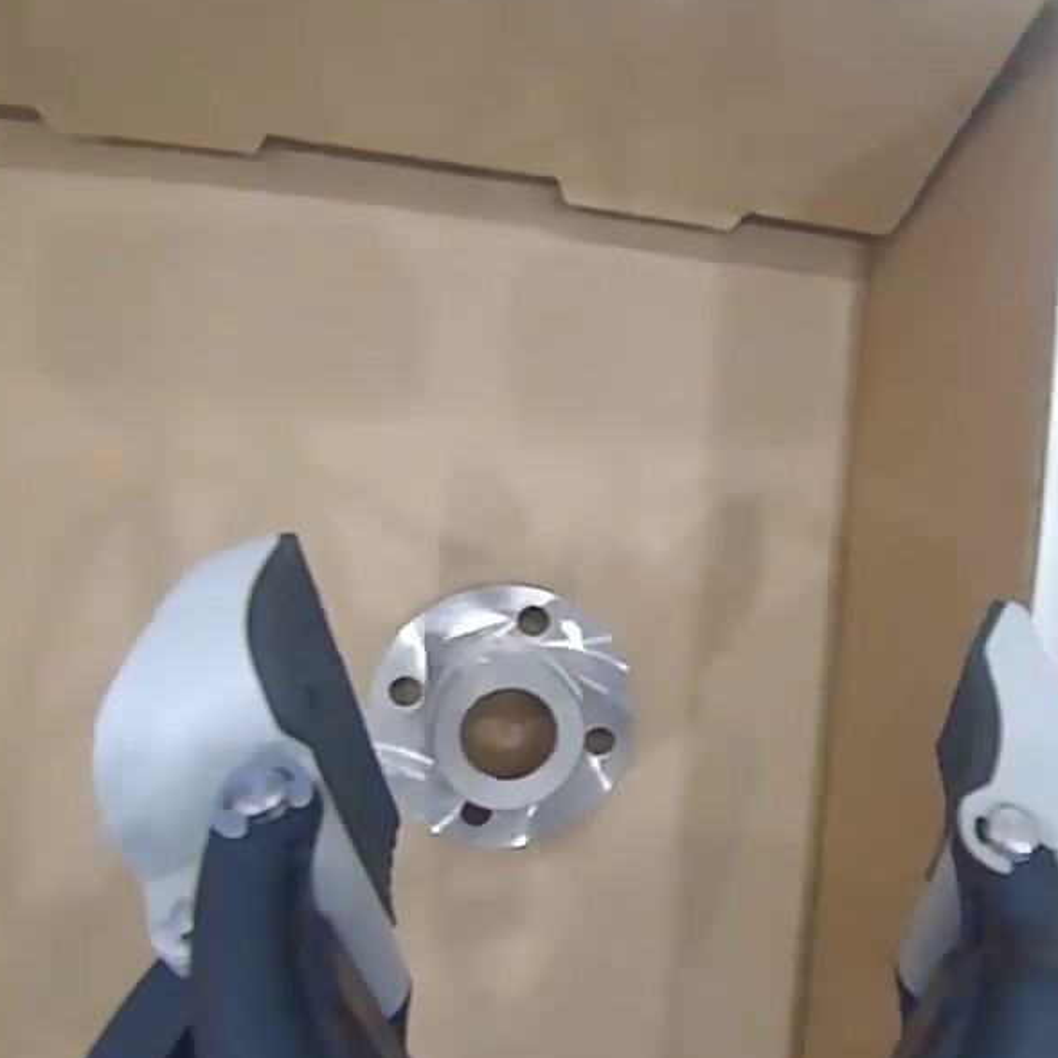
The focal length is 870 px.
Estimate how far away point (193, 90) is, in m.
0.160
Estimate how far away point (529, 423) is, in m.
0.190
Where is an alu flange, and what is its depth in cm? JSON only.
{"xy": [508, 733], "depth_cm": 18.9}
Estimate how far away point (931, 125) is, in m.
0.164
